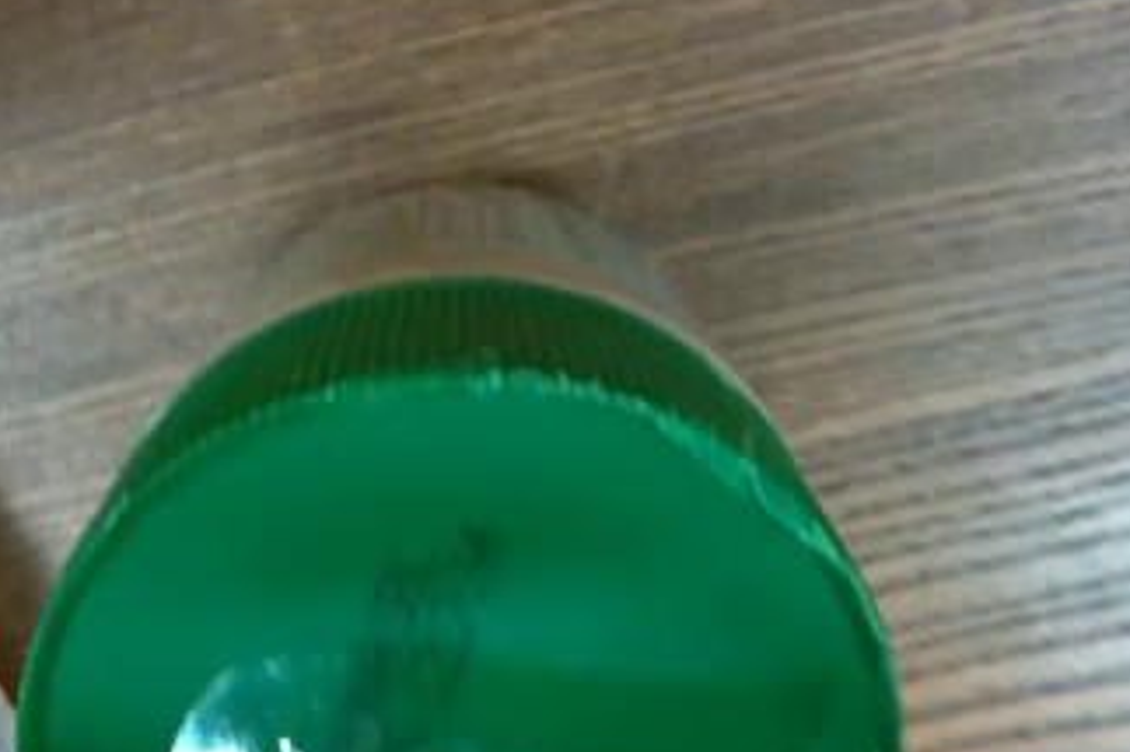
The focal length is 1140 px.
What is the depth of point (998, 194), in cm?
15.2
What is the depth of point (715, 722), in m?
0.085
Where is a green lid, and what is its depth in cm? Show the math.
Position in the image: (460, 697)
Edges: (29, 662), (886, 662)
Span in the image = 886 - 29 = 857 px
Actual span ≈ 6.4 cm
Distance = focal length × actual span / span in the image = 1140 × 6.4 / 857 = 8.5 cm
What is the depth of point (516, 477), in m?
0.081
